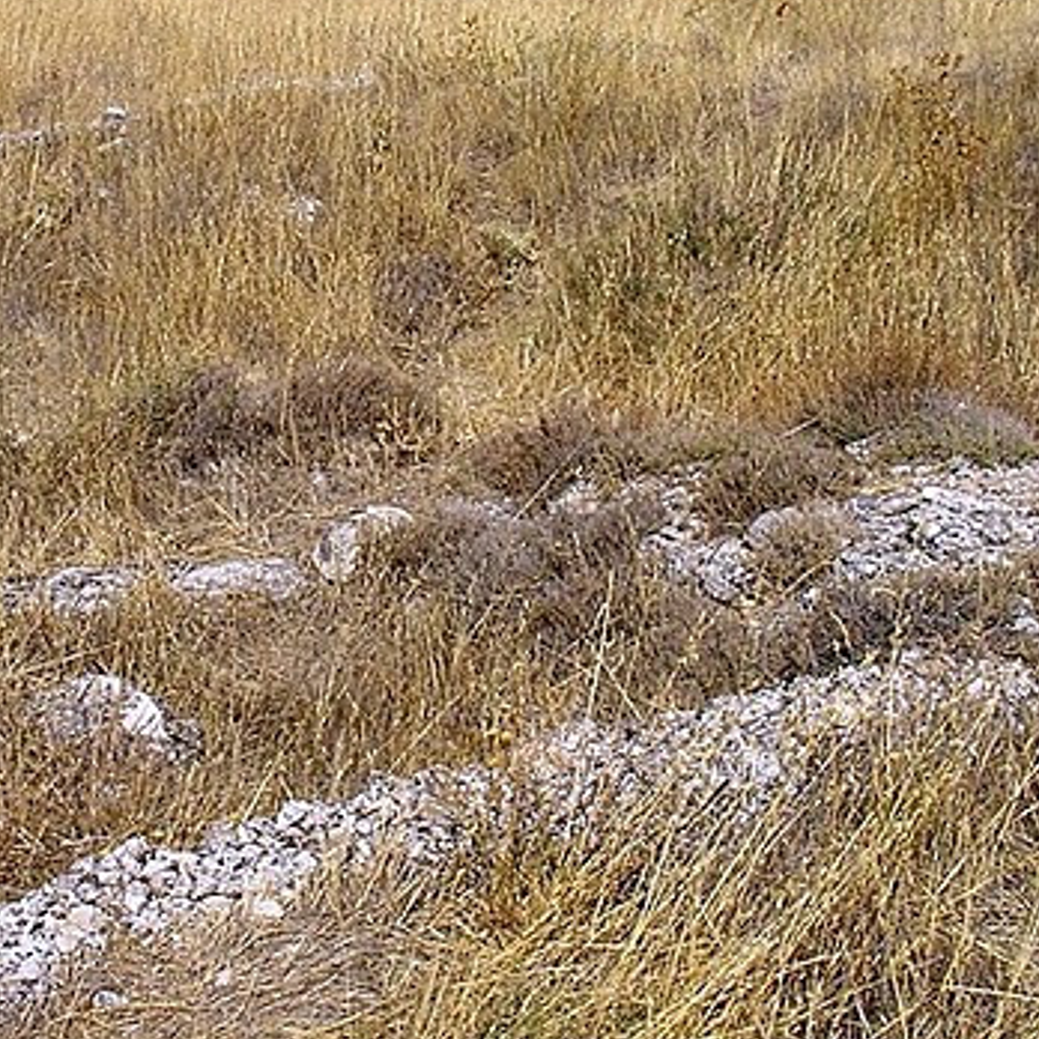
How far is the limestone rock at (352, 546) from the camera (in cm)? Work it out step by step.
Opposite edges: (318, 576), (400, 506)
Actual span ≈ 31.8 cm
Span in the image = √((400 − 318)² + (576 − 506)²) = 108 px
Focal length ≈ 1670 px
Distance from the camera = focal length × actual span ÷ span in the image = 1670 × 31.8 ÷ 108 = 491.7 cm
